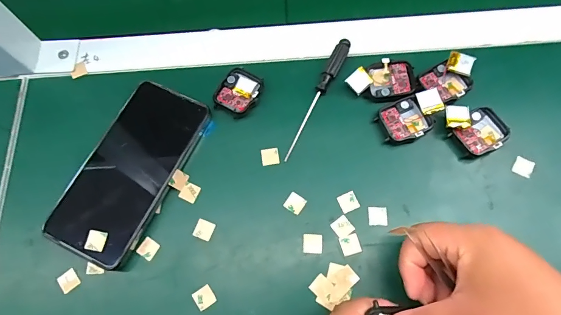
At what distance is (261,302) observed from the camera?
0.295 meters

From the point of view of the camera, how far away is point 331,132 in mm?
337

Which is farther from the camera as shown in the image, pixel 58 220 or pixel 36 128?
pixel 36 128

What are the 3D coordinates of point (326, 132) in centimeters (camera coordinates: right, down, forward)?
(4.2, -2.3, 33.7)

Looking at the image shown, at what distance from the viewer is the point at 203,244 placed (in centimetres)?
31.3

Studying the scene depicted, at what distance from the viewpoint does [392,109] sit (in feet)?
1.099

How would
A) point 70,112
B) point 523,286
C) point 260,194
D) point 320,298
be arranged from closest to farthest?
point 523,286, point 320,298, point 260,194, point 70,112

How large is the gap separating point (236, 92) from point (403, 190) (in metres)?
0.175

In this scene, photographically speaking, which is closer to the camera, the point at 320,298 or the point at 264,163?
the point at 320,298

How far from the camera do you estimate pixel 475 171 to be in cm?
32.2

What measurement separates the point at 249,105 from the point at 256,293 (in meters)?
0.165

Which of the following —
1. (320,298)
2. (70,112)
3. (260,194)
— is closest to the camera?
(320,298)

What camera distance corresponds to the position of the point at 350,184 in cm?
32.3

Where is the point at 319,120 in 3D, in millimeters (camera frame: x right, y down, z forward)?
(36, -34, 341)

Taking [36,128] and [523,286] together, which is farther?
[36,128]

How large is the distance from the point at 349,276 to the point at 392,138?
125 millimetres

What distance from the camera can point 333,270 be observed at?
0.301 metres

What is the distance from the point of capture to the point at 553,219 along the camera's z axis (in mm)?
306

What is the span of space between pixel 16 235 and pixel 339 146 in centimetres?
29.3

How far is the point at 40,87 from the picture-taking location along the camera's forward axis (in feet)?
1.192

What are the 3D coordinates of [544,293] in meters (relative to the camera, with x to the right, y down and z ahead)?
(0.149, 0.077, 0.208)

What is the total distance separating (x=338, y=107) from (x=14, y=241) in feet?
1.013

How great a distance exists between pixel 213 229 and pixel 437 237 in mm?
177
